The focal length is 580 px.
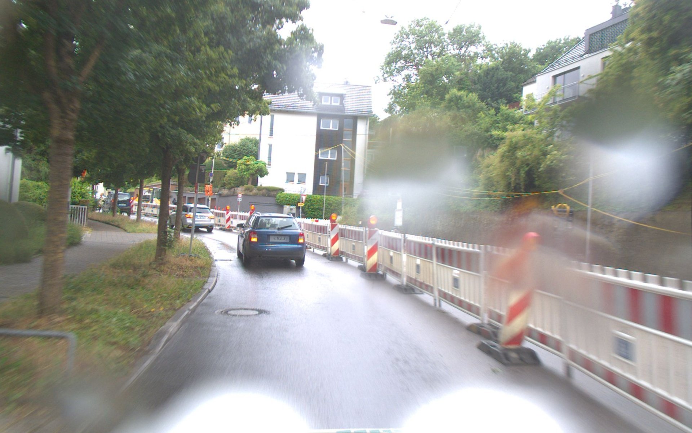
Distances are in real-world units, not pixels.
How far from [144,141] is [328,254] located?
10456 mm

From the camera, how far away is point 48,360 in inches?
183

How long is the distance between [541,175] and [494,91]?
5180 centimetres

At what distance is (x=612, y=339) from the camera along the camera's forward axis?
493 centimetres

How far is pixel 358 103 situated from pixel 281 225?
145ft

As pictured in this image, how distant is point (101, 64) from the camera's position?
6.97 metres

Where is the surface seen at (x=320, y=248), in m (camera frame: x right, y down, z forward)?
(-1.01, 1.10, 19.06)

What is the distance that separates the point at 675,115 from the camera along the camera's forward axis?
14.5m

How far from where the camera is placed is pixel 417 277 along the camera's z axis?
11.3 metres

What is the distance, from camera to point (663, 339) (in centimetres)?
418

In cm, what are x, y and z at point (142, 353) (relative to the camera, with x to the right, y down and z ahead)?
(-211, 136, 589)

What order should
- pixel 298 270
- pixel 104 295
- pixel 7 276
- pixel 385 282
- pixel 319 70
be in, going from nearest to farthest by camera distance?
pixel 104 295 < pixel 7 276 < pixel 385 282 < pixel 319 70 < pixel 298 270

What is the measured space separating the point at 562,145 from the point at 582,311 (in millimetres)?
17229

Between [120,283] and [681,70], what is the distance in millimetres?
12472

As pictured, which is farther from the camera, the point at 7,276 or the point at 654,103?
the point at 654,103

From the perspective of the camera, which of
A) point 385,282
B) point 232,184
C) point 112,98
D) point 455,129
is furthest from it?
point 455,129

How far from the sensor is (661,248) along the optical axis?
15986mm

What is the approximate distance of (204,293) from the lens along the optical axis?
9836 millimetres

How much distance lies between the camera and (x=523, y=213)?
2340cm

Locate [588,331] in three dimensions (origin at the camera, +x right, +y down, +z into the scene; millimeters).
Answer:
(2182, 1038, 5360)

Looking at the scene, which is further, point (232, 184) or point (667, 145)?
point (232, 184)

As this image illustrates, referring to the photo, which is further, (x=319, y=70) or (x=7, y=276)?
(x=319, y=70)

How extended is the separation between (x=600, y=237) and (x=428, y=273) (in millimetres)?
10478
